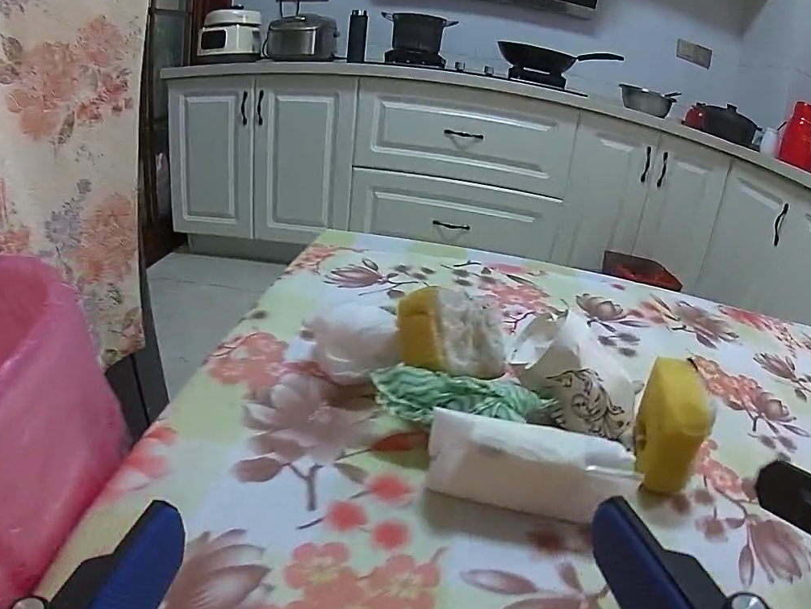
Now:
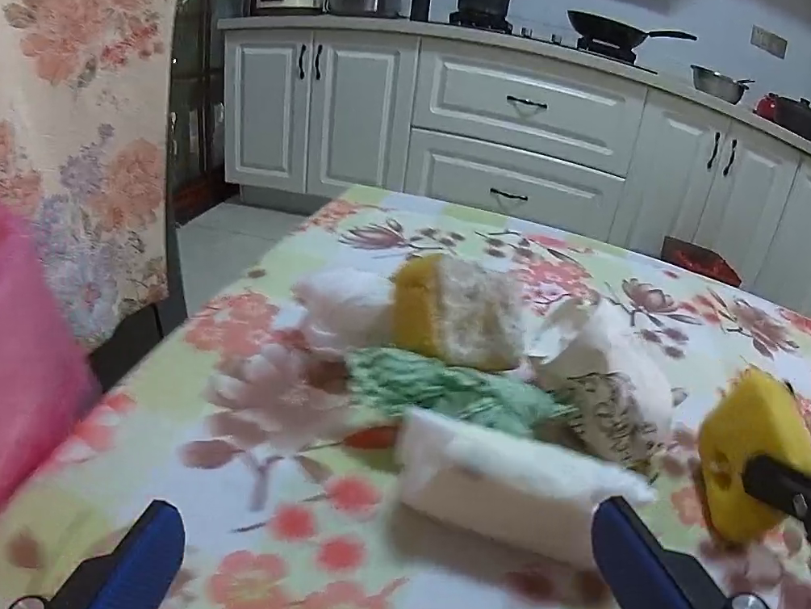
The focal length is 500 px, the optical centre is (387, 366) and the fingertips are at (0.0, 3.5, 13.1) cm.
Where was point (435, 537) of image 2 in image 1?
[462, 512]
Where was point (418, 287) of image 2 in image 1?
[421, 315]
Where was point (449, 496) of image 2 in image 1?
[474, 474]
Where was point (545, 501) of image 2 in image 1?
[550, 467]
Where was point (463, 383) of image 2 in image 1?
[470, 387]
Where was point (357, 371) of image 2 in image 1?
[380, 387]
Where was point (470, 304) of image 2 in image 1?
[463, 326]
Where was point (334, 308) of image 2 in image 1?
[350, 337]
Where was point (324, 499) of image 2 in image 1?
[367, 494]
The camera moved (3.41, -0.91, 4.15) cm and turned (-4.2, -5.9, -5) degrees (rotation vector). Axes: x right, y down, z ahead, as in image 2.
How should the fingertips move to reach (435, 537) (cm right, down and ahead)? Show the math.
Same point in image 1: (462, 512)
Lens distortion: small
With the camera's turn undone = (462, 512) rotated by (4.2, 5.9, 5) degrees = (502, 484)
Disparity in x = 502 - 435 = 67 px
Pixels from centre = 502 - 387 = 115 px
Depth = (focal length · move right - pixels from centre · move ahead) / disparity = (500 · 3.41 - 115 · 4.15) / 67 = (1705 - 477.25) / 67 = 1227.75 / 67 = 18.3 cm
Right of the camera ≈ 1.8 cm
Down from the camera ≈ 6.5 cm
From the fingertips = (right, down, depth) - fingertips = (1.8, 6.5, 18.3) - (0.0, 3.5, 13.1) = (1.8, 3.0, 5.2) cm
Between the fingers? no
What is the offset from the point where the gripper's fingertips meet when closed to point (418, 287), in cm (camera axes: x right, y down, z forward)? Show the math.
Same point in image 1: (421, 315)
Lens distortion: small
With the camera's turn undone = (421, 315) rotated by (4.2, 5.9, 5) degrees = (480, 282)
Disparity in x = 480 - 418 = 62 px
Pixels from centre = 480 - 387 = 93 px
Depth = (focal length · move right - pixels from centre · move ahead) / disparity = (500 · 3.41 - 93 · 4.15) / 62 = (1705 - 385.95) / 62 = 1319.05 / 62 = 21.3 cm
Right of the camera = (x - centre x) · depth / focal length = (418 - 387) · 21.3 / 500 = 1.3 cm
Down from the camera = (y - centre y) · depth / focal length = (287 - 366) · 21.3 / 500 = -3.4 cm
From the fingertips = (right, down, depth) - fingertips = (1.3, -3.4, 21.3) - (0.0, 3.5, 13.1) = (1.3, -6.9, 8.2) cm
Between the fingers? no
